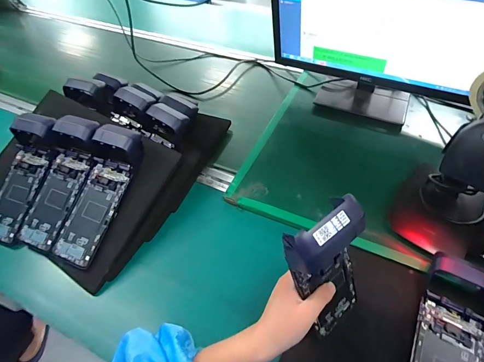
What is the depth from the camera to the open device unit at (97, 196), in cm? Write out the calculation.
Edge pixels: (124, 127), (74, 266)
Real size across the view ~ 23.9 cm
Size in pixels = sqrt((124 - 74)**2 + (266 - 127)**2) = 148 px
Focal length ~ 310 px
Distance from the camera = focal length * real size / size in pixels = 310 * 23.9 / 148 = 50.1 cm
